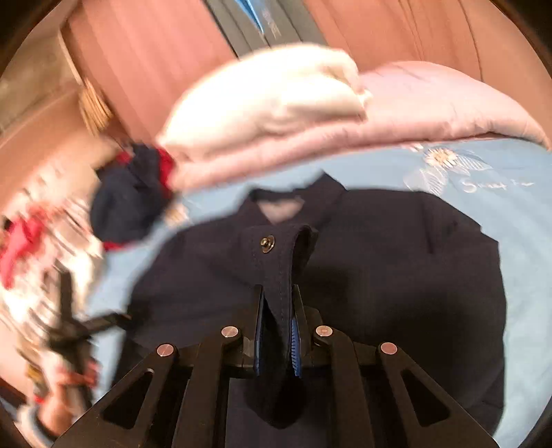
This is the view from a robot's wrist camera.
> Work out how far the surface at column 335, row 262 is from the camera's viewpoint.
8.5in
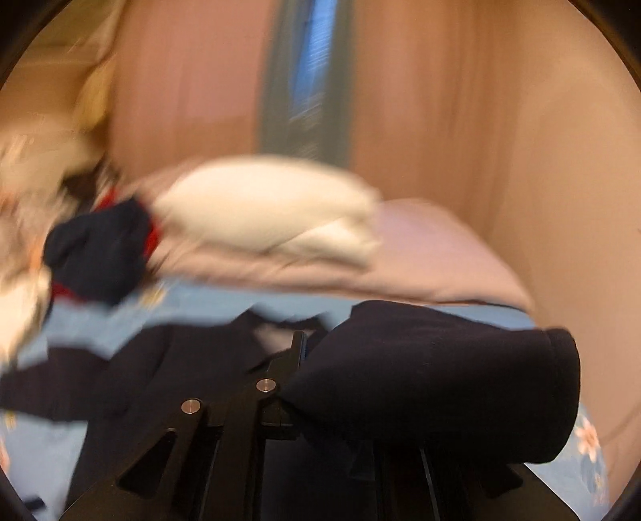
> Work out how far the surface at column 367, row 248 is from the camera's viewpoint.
19.8in
